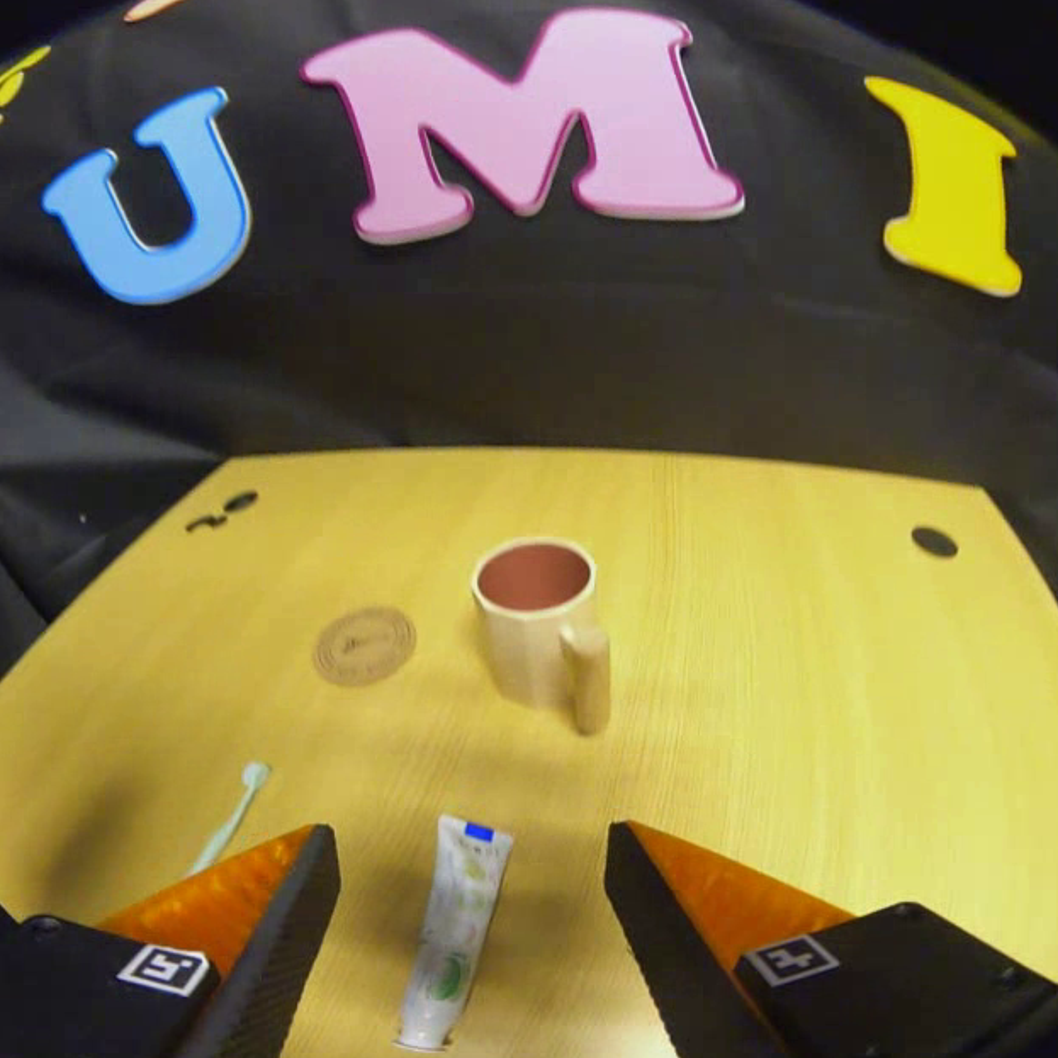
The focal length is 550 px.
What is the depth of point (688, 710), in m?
0.34
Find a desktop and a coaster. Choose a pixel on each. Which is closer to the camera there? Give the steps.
Desktop: pixel (817, 714), depth ≈ 30.7 cm
Coaster: pixel (364, 646), depth ≈ 45.4 cm
Compare the depths: 30.7 < 45.4
Answer: desktop
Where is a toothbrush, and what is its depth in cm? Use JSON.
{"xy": [225, 834], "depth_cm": 31.8}
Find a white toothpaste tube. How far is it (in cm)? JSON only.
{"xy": [452, 933], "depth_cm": 23.5}
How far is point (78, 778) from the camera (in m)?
0.38
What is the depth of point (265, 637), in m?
0.49
